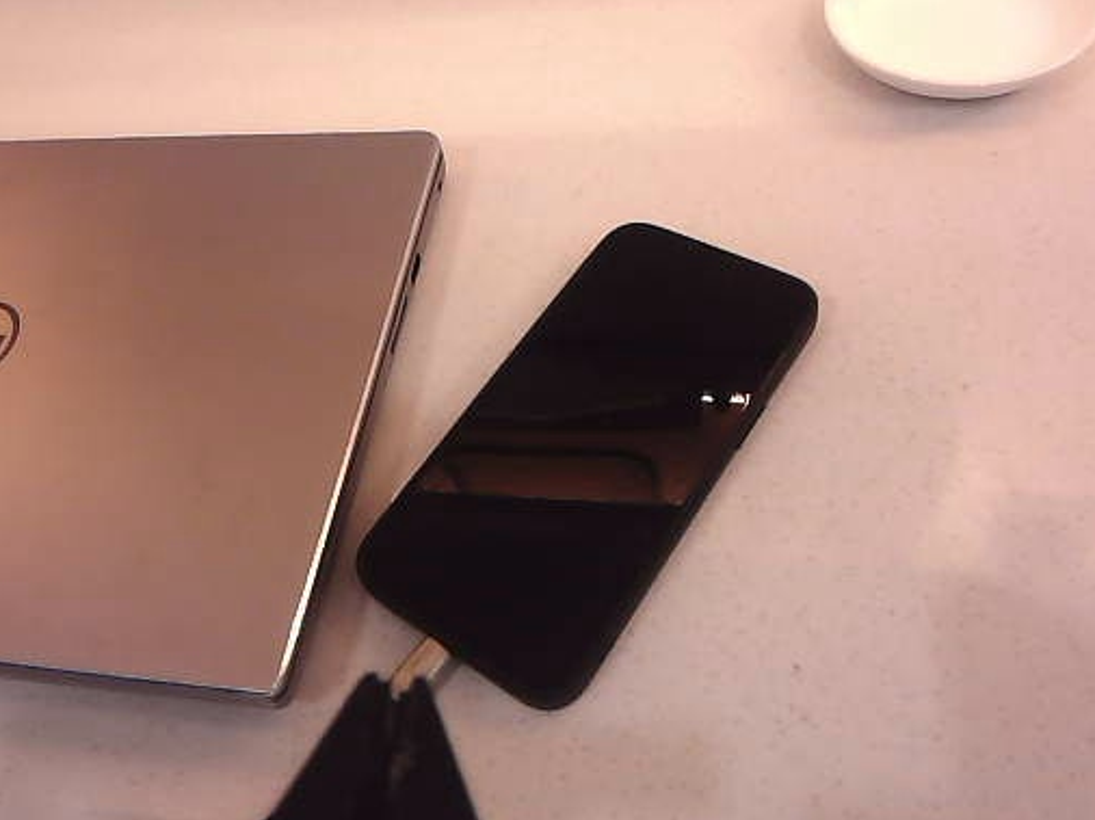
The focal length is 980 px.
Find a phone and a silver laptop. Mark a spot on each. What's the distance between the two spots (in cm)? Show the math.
Phone: pixel (529, 535), depth ≈ 29.3 cm
Silver laptop: pixel (85, 362), depth ≈ 35.2 cm
Gap in the image plane ≈ 16.4 cm
Depth gap = 35.2 − 29.3 = 5.9 cm
Straight-line distance = √(gap in the image plane² + depth gap²) = √(16.4² + 5.9²) = 17.4 cm
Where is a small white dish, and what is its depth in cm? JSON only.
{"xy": [951, 14], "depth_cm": 41.0}
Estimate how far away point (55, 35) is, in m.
0.538
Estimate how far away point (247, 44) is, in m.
0.500
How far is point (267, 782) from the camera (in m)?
0.272
